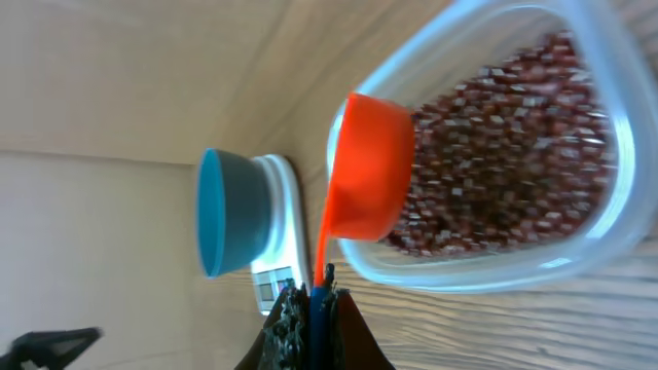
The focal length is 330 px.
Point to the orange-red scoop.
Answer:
(367, 169)

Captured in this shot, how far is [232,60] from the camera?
615mm

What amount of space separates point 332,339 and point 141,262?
45.99 inches

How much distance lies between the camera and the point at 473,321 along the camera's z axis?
21.3cm

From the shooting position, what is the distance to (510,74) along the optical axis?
0.165 m

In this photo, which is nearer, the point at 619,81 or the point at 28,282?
the point at 619,81

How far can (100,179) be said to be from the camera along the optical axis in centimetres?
102.7

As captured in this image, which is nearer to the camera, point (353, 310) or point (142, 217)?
point (353, 310)

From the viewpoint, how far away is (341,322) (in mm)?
71

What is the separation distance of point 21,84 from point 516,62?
0.828 m

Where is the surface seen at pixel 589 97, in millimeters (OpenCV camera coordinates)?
(104, -34, 131)

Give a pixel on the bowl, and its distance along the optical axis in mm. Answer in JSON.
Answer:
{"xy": [222, 210], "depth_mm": 359}

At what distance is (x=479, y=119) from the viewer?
0.181 m

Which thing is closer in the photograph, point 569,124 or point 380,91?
point 569,124

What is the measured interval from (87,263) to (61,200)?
0.650ft

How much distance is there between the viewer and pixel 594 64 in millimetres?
102

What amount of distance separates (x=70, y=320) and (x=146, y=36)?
85.3 centimetres

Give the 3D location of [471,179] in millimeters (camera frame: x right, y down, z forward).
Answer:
(81, -2, 185)

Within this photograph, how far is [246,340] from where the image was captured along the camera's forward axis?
602 millimetres
